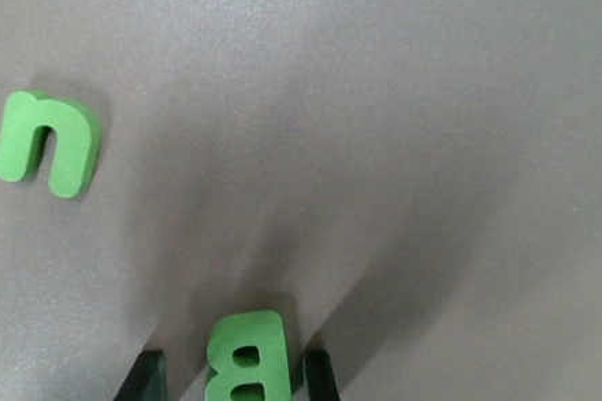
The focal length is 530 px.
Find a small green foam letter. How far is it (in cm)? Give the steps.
Pixel: (34, 112)
Edges: (0, 130), (96, 156)
Span in the image = sqrt((96 - 0)**2 + (156 - 130)**2) = 99 px
True span ~ 2.4 cm
Distance = focal length * true span / span in the image = 530 * 2.4 / 99 = 12.8 cm
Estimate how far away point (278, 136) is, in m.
0.140
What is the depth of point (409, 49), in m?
0.136
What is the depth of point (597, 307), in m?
0.151
